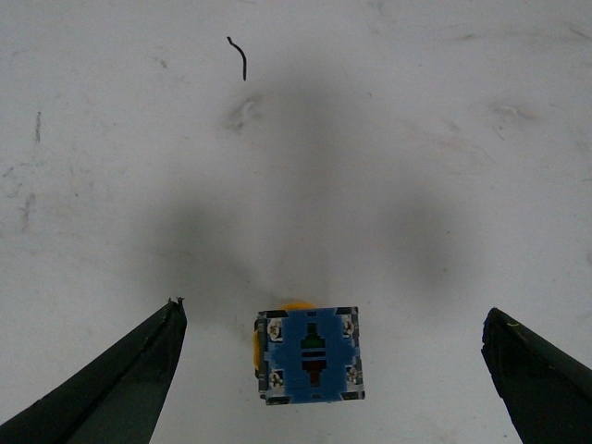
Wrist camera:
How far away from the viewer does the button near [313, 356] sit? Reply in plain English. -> The distance between the lens and the button near [313, 356] is 12.0 cm.
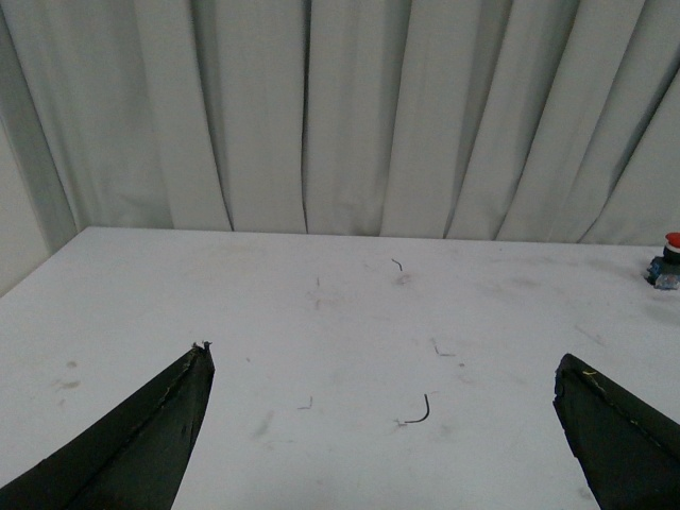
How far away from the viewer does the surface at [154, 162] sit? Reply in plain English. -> The distance between the lens and the surface at [154, 162] is 61.9 cm.
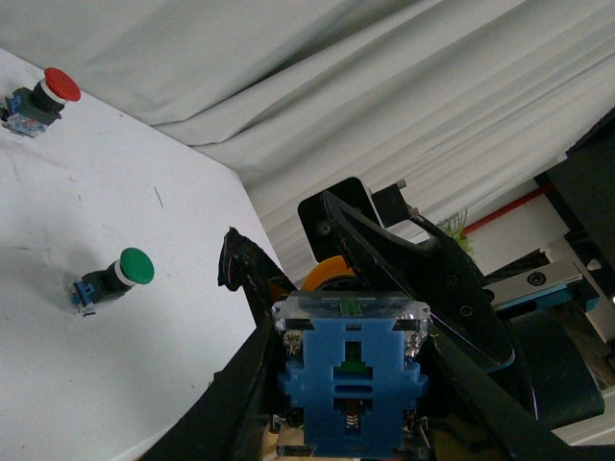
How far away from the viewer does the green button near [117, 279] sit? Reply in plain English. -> The distance between the lens and the green button near [117, 279] is 34.7 cm.
